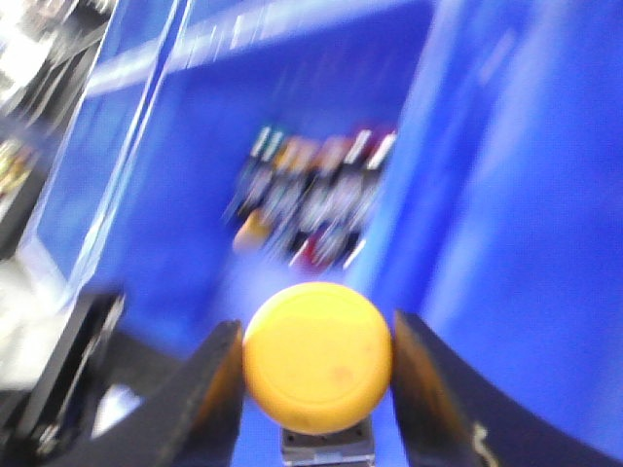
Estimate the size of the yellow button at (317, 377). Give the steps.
True size ≈ 3.3 cm
Edge pixels: (317, 282), (317, 434)
Size in pixels = 434 − 282 = 152 px
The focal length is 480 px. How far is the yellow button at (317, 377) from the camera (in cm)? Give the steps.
Depth = focal length × true size ÷ size in pixels = 480 × 3.3 ÷ 152 = 10.4 cm
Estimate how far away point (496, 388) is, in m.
0.082
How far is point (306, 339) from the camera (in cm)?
10.6
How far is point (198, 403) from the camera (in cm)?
7.9
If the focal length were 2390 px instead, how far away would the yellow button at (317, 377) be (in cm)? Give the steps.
Depth = focal length × true size ÷ size in pixels = 2390 × 3.3 ÷ 152 = 51.9 cm
